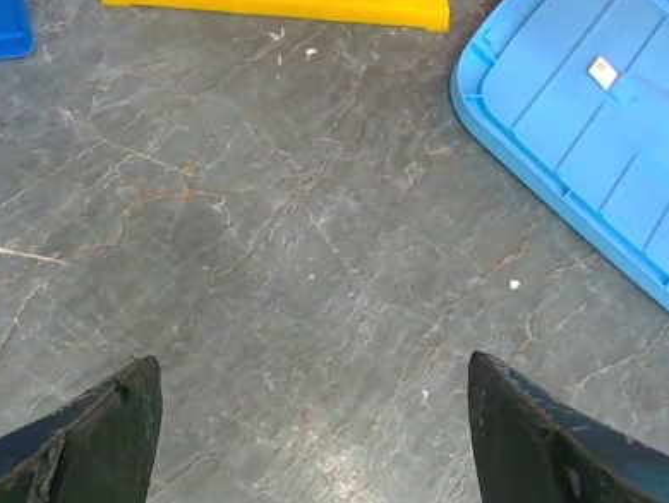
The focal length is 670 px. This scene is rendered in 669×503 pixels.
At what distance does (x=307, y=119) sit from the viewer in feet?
1.429

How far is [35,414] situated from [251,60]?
0.820 ft

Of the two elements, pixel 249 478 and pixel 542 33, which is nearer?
pixel 249 478

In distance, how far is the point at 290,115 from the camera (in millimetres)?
433

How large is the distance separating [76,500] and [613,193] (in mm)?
455

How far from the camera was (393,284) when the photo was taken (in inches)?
16.35

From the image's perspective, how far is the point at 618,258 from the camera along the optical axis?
457 mm

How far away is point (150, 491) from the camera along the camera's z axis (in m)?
0.338

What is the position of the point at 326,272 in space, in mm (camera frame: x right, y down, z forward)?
(-5, 13, 405)

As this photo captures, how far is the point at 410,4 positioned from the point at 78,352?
31.6 centimetres

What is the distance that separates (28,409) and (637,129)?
44.8cm

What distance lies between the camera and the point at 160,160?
1.305 feet

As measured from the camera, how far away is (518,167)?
0.457 metres

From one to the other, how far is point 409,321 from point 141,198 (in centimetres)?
17.4

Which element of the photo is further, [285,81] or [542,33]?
[542,33]

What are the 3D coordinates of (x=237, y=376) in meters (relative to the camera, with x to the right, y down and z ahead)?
(-0.054, 0.070, 0.369)

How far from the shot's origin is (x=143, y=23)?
0.424m

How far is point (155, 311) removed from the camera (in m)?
0.368

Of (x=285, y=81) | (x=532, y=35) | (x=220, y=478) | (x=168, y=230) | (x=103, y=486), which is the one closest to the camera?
(x=103, y=486)

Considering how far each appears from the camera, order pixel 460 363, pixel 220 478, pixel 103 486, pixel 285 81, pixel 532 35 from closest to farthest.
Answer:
pixel 103 486
pixel 220 478
pixel 460 363
pixel 285 81
pixel 532 35

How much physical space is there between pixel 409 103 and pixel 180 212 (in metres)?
0.174

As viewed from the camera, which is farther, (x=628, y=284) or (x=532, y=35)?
(x=532, y=35)

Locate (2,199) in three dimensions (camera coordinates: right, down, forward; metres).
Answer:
(-0.182, -0.028, 0.364)
